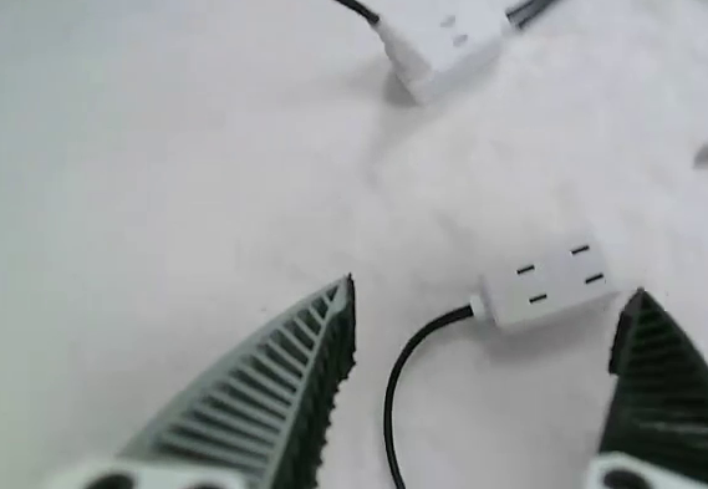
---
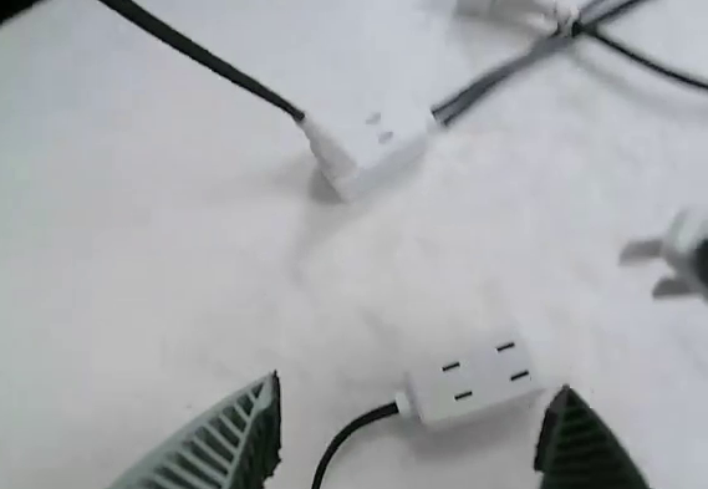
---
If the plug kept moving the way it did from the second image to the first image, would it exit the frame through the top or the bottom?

the top

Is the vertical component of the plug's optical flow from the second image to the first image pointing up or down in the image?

up

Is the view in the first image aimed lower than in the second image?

yes

